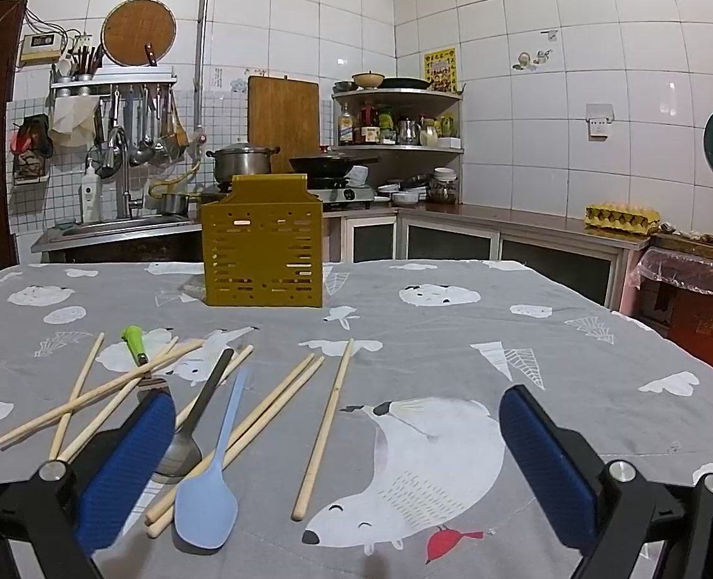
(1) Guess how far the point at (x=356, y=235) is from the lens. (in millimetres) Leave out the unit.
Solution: 1691
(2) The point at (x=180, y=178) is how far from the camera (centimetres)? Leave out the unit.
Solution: 162
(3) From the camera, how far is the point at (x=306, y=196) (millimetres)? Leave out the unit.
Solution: 523
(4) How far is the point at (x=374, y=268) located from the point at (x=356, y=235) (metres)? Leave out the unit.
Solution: 1.07
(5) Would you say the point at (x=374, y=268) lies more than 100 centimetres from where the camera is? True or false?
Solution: False.
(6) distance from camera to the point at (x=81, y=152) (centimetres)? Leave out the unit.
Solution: 133
